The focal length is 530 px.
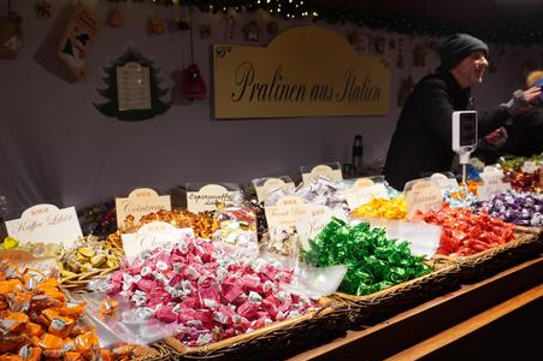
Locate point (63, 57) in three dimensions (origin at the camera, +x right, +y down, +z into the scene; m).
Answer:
(-1.32, -0.78, 3.45)

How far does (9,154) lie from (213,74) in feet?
5.10

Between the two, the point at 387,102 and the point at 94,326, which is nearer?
the point at 94,326

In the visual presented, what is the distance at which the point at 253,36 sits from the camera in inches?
169

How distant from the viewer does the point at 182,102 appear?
406 cm

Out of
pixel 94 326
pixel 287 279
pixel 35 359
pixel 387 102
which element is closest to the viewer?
pixel 35 359

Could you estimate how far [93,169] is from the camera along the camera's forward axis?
146 inches

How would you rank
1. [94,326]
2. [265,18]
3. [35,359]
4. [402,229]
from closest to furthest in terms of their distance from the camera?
[35,359]
[94,326]
[402,229]
[265,18]

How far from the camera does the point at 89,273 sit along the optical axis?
4.89 feet

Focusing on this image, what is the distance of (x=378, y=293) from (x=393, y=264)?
18 cm

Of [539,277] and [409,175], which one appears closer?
[539,277]

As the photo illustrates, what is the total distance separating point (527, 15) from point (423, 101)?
458 cm

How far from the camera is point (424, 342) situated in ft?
4.59

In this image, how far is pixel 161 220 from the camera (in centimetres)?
189

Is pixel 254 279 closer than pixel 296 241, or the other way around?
pixel 254 279

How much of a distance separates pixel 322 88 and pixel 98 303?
149 inches

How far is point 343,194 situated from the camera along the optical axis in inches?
85.7

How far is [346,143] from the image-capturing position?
5058 millimetres

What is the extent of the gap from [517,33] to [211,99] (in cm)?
416

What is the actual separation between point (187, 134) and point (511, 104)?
2.37 metres

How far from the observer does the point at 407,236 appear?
174 cm

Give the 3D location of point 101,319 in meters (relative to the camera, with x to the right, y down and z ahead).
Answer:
(-0.37, 0.30, 1.17)

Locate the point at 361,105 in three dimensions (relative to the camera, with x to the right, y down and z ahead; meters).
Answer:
(0.87, -0.72, 5.07)
